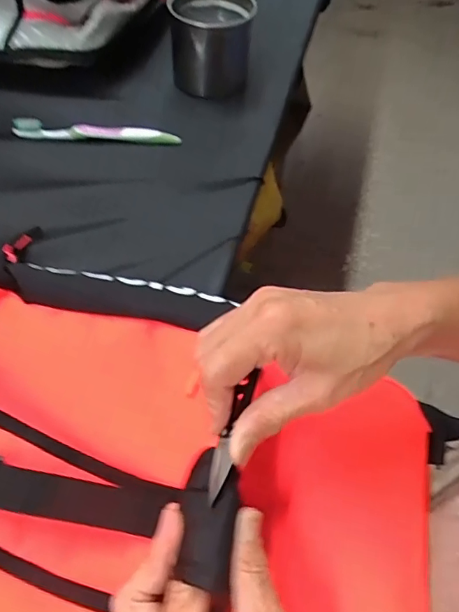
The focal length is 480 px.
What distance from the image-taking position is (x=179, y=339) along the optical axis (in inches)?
15.11

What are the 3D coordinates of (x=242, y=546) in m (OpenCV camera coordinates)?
(0.007, 0.126, 0.254)

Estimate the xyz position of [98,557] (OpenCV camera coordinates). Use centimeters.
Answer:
(-8.0, 15.4, 29.4)

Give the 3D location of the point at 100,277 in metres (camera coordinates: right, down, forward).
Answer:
(-0.110, -0.024, 0.407)

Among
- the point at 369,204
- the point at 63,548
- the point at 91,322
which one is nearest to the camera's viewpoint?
the point at 63,548

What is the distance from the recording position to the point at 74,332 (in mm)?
376

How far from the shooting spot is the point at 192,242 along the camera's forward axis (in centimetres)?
53.2

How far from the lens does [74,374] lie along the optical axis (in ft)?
1.212

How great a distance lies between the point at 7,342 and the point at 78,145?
0.886 feet

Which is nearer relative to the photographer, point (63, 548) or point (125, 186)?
point (63, 548)

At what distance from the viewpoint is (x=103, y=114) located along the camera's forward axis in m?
0.581

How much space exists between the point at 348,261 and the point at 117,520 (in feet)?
4.018

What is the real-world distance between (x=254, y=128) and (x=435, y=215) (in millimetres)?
1264

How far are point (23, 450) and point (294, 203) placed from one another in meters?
1.484

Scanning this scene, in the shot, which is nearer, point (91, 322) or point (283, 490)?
point (283, 490)

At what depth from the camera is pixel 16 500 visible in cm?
29.4

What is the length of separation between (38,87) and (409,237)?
1.287 m

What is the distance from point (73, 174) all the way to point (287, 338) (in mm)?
375

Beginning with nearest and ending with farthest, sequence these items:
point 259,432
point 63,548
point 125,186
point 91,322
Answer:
point 259,432 → point 63,548 → point 91,322 → point 125,186

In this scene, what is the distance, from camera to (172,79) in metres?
0.593

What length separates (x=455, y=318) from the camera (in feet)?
0.933

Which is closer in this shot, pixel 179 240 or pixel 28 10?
pixel 179 240

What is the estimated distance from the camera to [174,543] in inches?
10.10
